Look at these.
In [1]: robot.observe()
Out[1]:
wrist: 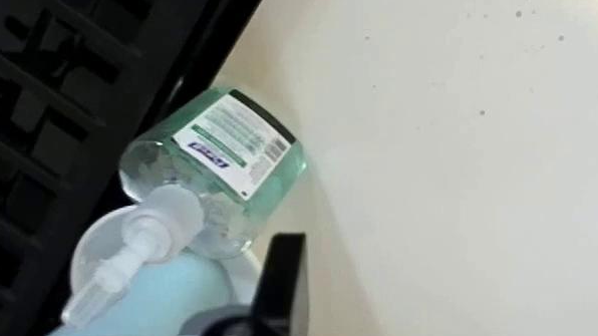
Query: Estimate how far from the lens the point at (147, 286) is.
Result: 17.1 inches
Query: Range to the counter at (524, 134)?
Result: 16.0 inches
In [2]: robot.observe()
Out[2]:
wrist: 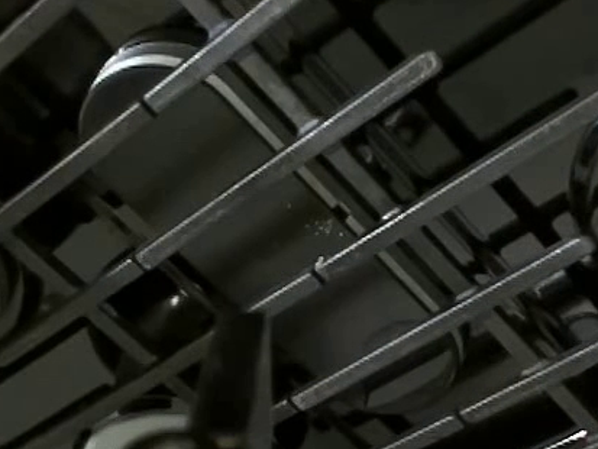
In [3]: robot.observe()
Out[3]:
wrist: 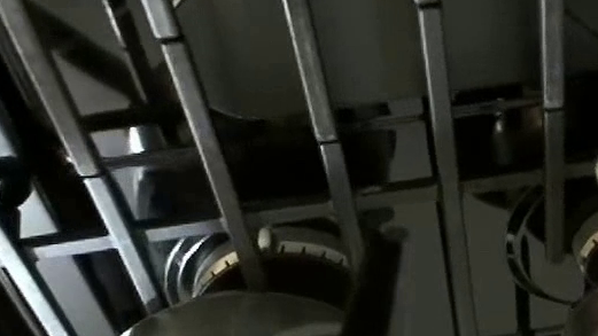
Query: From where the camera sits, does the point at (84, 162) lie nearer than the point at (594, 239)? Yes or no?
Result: Yes
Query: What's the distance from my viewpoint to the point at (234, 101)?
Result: 16.0 inches
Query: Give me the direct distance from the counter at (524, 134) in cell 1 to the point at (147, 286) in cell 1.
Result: 9.1 inches
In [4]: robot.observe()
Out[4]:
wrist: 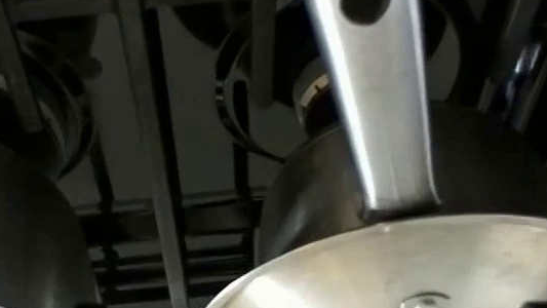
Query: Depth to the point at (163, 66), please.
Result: 14.3 inches
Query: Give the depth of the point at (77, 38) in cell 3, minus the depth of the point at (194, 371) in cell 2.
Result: -4.6 inches
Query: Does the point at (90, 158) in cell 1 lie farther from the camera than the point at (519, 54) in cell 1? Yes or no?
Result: Yes
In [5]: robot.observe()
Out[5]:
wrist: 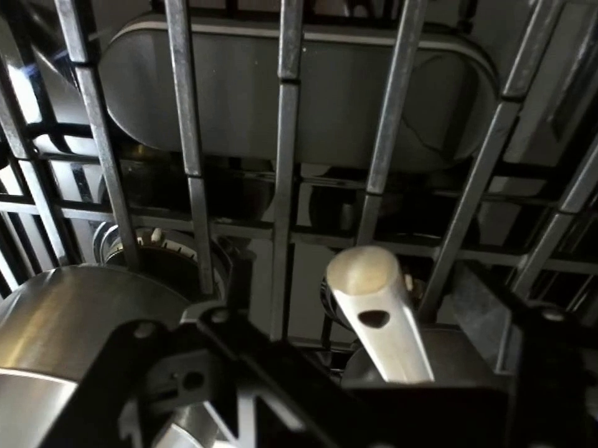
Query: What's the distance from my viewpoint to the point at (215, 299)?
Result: 13.5 inches
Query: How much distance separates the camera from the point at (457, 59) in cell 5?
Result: 9.5 inches
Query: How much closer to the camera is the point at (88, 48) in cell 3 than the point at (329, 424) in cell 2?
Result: 5.4 inches
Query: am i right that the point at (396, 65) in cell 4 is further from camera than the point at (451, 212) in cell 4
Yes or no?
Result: No
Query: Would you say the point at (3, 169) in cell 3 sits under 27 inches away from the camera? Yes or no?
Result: Yes
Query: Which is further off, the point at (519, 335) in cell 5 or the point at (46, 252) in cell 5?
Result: The point at (46, 252) in cell 5
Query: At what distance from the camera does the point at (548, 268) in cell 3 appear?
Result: 19.1 inches
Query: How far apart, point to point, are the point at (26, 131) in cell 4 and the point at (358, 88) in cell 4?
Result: 8.1 inches
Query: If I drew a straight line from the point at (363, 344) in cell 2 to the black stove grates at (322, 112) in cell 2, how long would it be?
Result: 5.4 inches
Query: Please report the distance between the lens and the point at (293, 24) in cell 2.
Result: 16.8 inches
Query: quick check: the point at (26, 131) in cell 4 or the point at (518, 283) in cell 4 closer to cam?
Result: The point at (518, 283) in cell 4
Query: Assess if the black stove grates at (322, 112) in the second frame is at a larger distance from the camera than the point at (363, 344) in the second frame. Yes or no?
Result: No
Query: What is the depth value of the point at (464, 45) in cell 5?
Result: 9.4 inches
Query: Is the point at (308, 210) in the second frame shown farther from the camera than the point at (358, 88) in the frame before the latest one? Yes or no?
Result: Yes
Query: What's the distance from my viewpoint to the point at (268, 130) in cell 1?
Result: 16.6 inches
